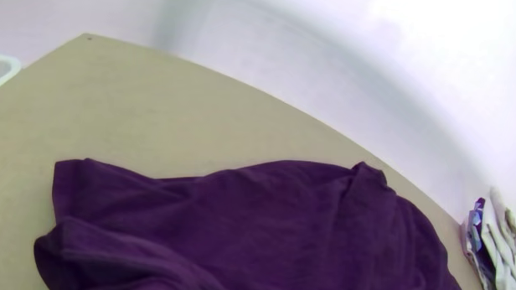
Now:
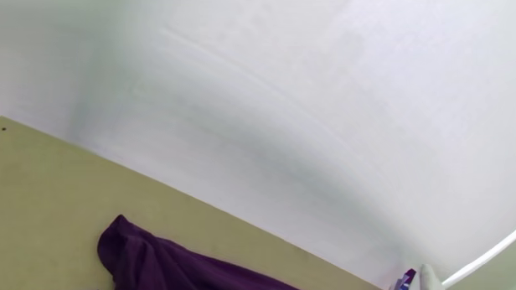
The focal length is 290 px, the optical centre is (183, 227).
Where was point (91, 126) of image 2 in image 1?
[175, 46]
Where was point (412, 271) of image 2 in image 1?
[482, 200]
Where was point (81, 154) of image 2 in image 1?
[170, 59]
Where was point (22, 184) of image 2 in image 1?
[117, 69]
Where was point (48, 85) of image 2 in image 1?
[132, 11]
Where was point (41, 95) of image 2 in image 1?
[125, 20]
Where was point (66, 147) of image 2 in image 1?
[155, 54]
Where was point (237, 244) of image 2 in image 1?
[327, 141]
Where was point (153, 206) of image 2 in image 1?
[245, 98]
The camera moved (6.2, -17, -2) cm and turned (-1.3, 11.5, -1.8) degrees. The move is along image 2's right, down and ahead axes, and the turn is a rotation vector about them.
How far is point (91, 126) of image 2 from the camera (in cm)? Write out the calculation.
In image 1: (175, 46)
Lens distortion: too large to triangulate
Estimated depth ≈ 45.3 cm
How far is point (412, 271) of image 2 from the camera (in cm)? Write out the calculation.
In image 1: (482, 200)
Lens distortion: too large to triangulate
Estimated depth ≈ 58.5 cm
